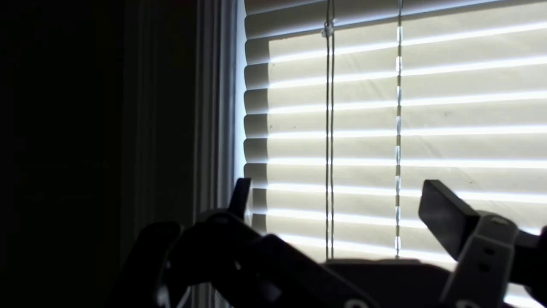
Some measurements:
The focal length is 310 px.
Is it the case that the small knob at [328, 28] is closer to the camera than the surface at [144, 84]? Yes
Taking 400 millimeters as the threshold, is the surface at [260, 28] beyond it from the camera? No
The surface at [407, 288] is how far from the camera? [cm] It's 8.4 centimeters away.
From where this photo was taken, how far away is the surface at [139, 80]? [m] 0.286 meters from the camera.
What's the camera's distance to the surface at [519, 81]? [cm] Depth: 19.6 centimeters.
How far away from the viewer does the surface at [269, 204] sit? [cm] It's roughly 27.1 centimeters from the lens.
